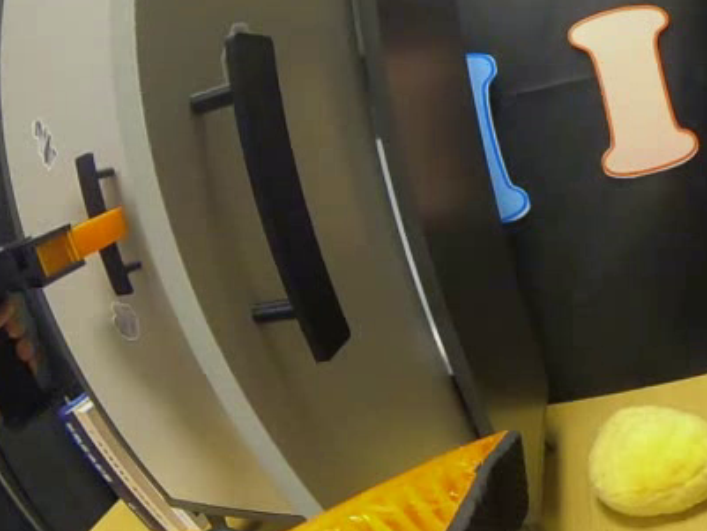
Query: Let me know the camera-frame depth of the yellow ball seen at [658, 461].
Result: 52.1 centimeters
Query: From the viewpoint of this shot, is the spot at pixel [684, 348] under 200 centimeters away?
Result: Yes
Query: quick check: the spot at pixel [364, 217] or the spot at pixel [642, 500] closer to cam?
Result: The spot at pixel [364, 217]
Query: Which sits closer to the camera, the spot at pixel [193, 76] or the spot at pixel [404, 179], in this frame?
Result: The spot at pixel [193, 76]
